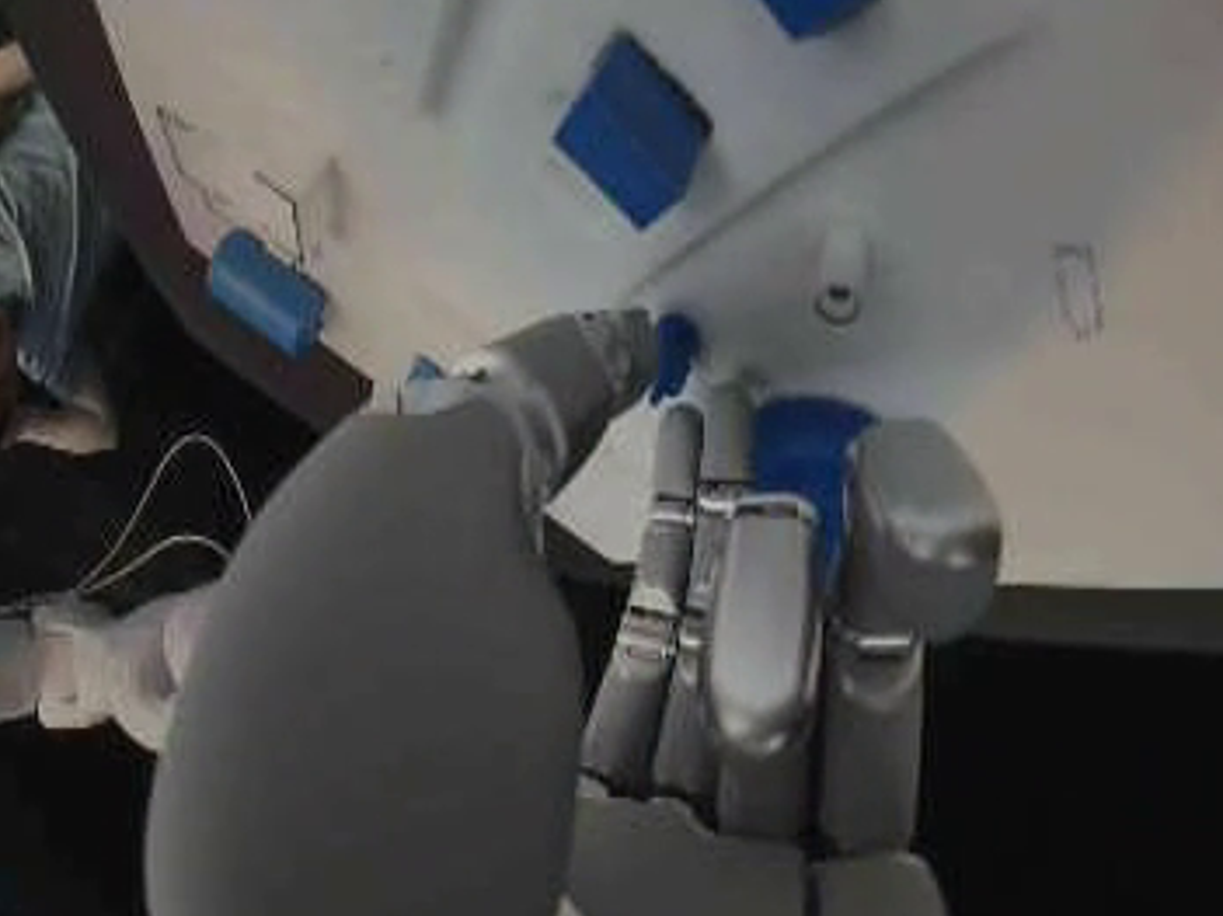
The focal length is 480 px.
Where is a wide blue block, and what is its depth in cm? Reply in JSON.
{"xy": [632, 127], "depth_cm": 6.4}
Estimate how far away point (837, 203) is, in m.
0.075
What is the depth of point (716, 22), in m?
0.056
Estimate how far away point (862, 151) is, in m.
0.064
